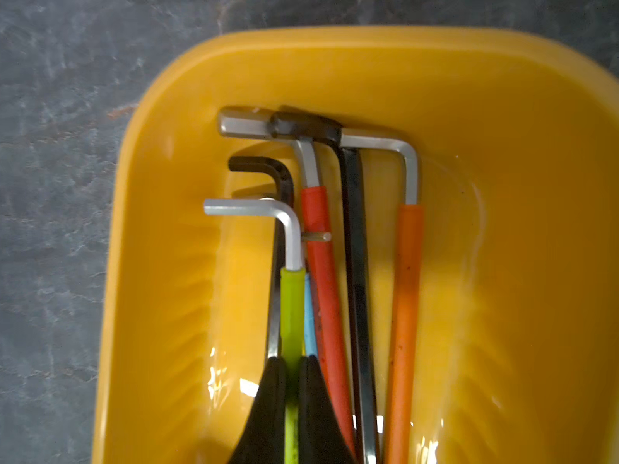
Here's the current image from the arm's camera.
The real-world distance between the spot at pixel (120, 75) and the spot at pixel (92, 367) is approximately 194 millimetres.
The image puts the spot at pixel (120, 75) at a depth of 160 millimetres.
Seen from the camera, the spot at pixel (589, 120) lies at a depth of 74 millimetres.
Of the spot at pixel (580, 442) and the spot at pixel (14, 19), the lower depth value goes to the spot at pixel (580, 442).
